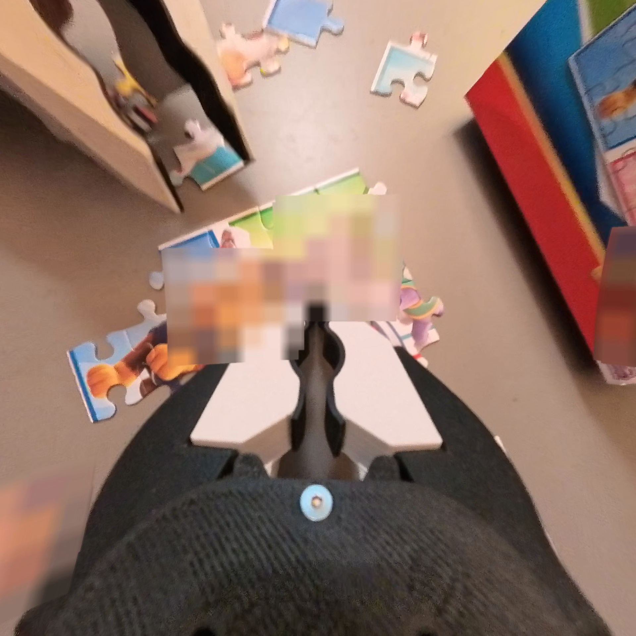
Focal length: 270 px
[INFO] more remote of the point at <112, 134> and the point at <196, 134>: the point at <196, 134>
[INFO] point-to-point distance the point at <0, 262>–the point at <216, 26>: 19.8 cm
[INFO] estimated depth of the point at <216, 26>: 17.4 cm
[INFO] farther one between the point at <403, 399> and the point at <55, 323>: the point at <55, 323>
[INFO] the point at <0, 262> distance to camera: 15.5 cm
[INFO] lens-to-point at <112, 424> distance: 14.8 cm
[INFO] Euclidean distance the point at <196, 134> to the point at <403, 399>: 19.3 cm
